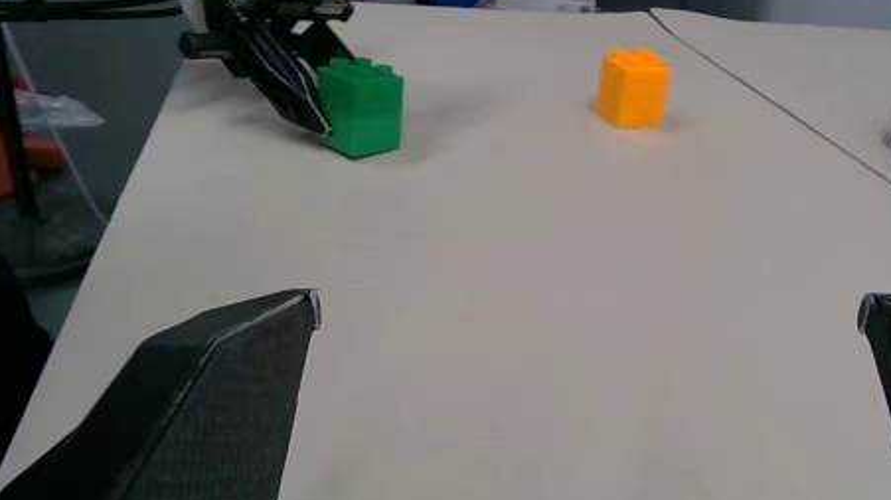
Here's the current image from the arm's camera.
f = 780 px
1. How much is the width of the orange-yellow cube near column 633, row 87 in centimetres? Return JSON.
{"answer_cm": 4.0}
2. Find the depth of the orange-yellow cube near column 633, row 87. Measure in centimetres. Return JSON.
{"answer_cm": 46.0}
